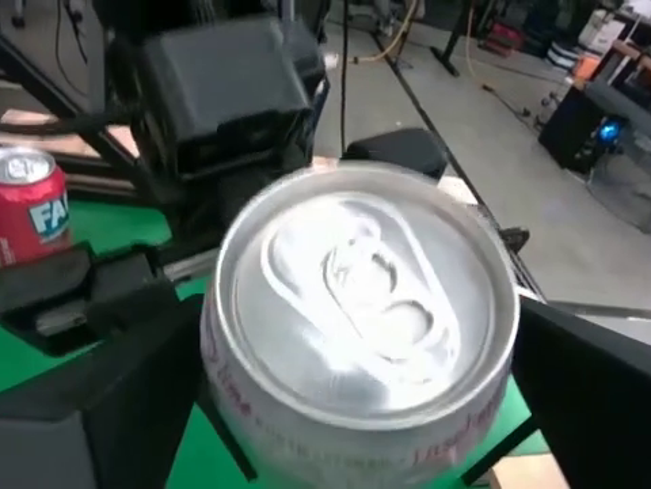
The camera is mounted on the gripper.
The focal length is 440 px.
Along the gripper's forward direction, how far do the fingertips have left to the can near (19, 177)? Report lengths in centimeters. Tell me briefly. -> About 25.8 cm.
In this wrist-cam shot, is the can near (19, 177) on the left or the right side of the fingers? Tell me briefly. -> The answer is left.
